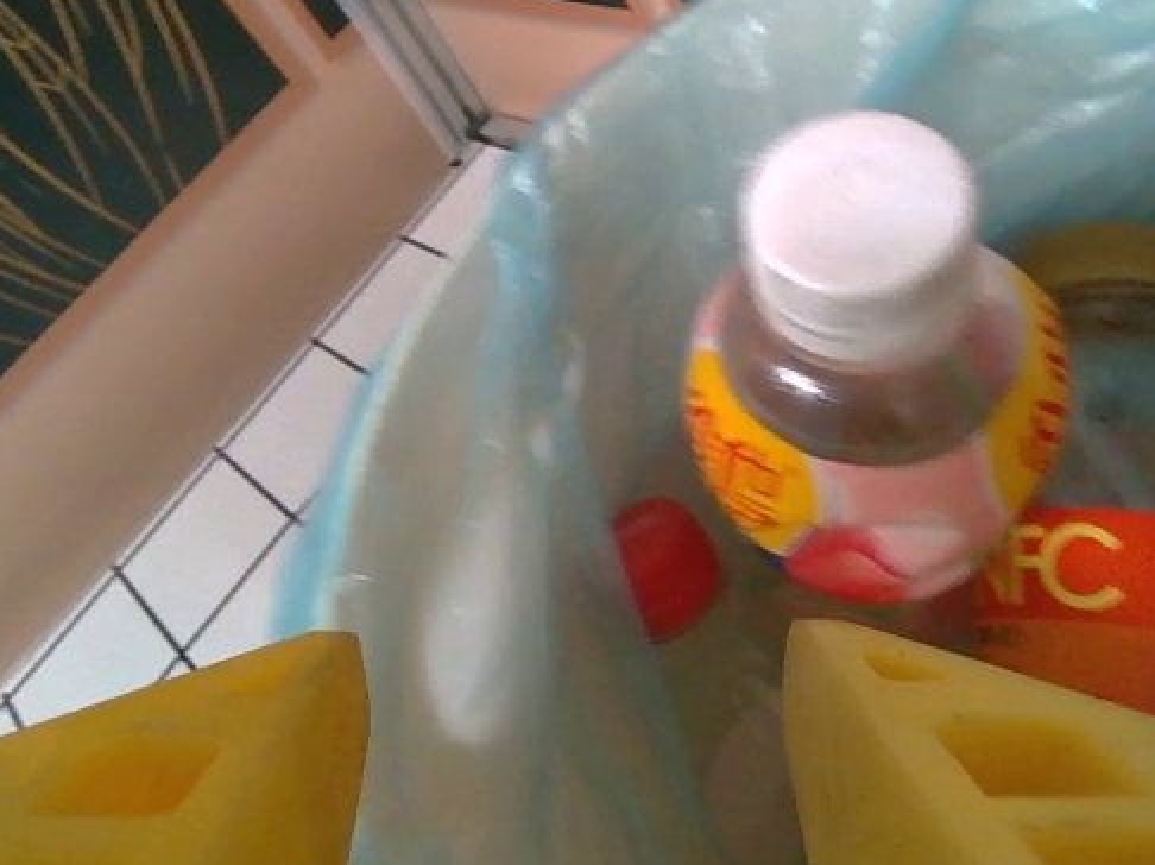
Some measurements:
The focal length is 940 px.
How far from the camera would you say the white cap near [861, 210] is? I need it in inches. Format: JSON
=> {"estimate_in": 4.8}
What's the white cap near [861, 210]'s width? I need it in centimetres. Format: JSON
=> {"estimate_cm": 2.9}
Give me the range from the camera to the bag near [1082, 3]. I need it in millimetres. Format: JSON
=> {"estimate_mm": 191}
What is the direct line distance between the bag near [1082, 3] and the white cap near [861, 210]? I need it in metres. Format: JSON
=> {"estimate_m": 0.111}
